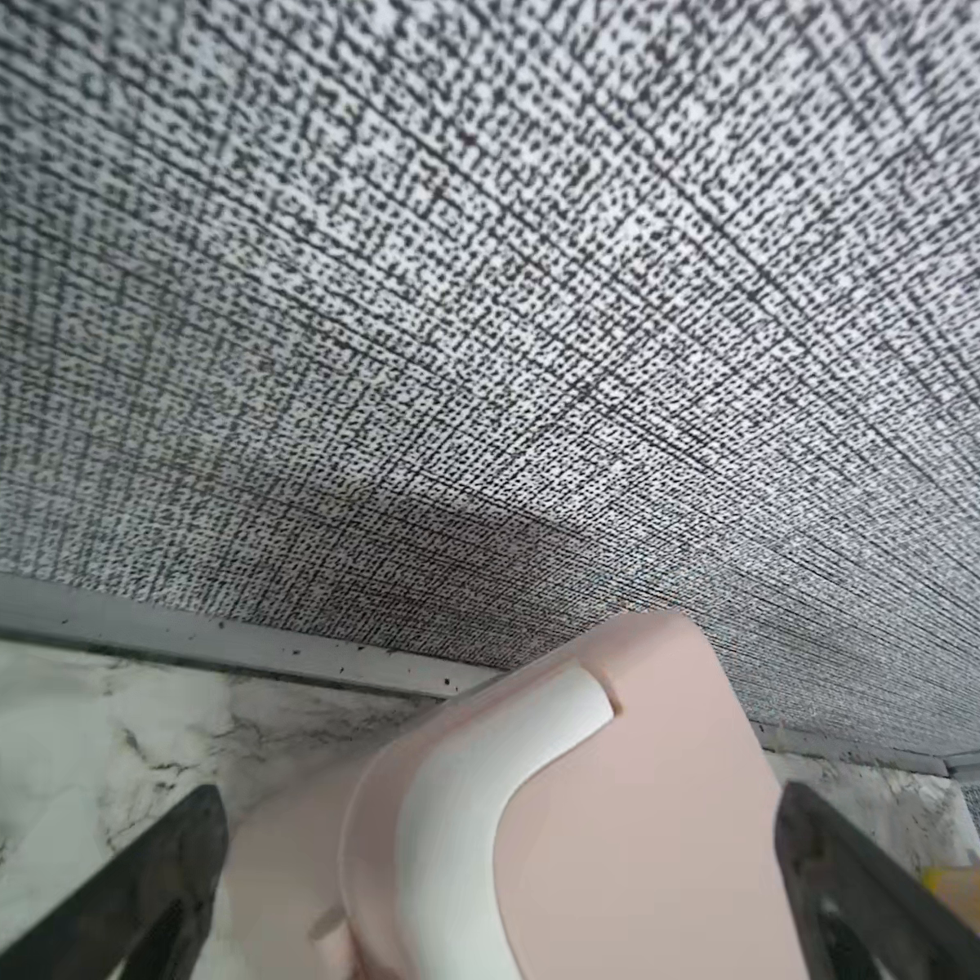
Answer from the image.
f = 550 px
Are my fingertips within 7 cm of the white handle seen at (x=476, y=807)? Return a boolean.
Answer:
True
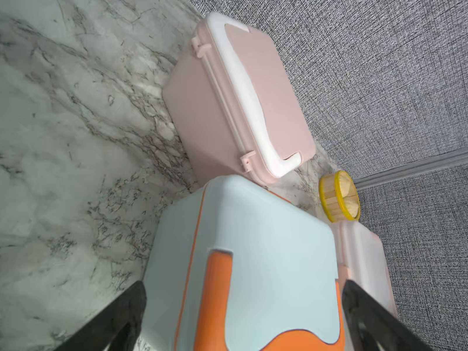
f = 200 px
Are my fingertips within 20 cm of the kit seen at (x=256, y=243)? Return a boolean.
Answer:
True
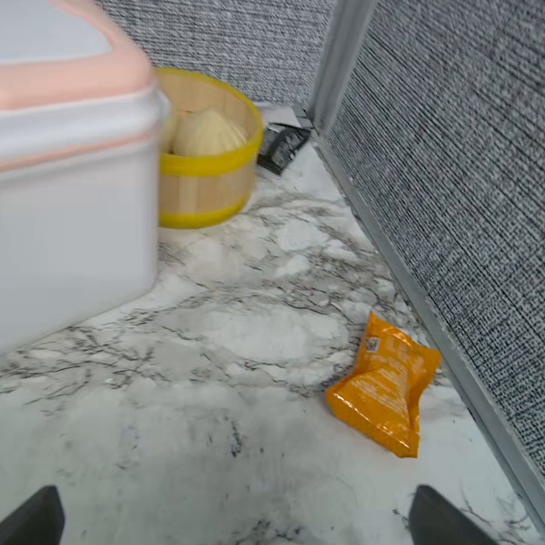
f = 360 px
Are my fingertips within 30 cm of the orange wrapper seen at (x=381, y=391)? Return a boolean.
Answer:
True
